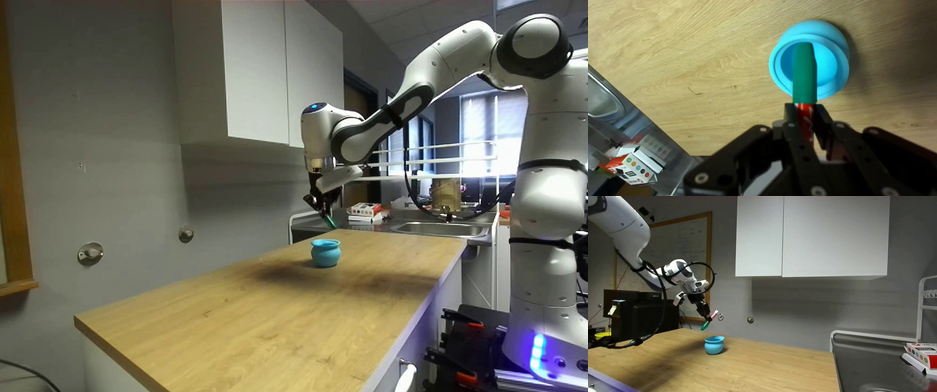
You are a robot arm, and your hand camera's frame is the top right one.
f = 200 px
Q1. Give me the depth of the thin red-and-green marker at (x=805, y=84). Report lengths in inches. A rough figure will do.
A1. 6 in

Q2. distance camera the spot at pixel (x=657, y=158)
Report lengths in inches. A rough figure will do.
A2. 40 in

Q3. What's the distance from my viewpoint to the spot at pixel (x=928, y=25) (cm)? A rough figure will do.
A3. 25 cm

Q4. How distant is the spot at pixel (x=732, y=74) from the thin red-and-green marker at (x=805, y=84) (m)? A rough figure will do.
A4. 0.26 m

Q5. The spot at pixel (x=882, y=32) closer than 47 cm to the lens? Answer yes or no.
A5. Yes

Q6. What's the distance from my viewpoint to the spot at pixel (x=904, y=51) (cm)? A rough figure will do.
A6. 28 cm

